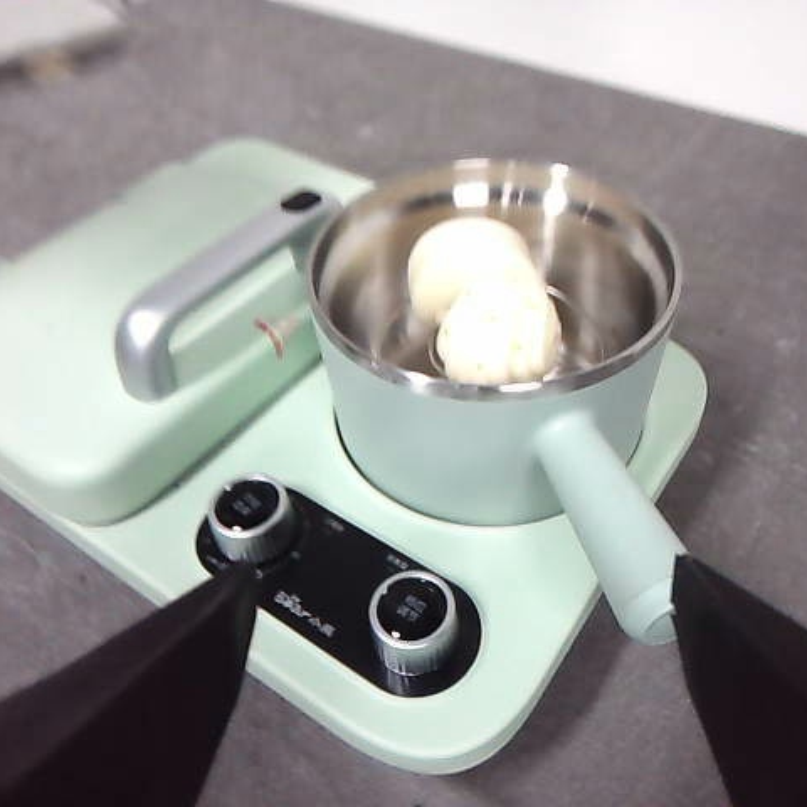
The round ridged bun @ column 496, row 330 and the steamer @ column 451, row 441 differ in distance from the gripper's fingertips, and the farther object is the round ridged bun.
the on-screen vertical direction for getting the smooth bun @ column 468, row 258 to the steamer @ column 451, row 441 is down
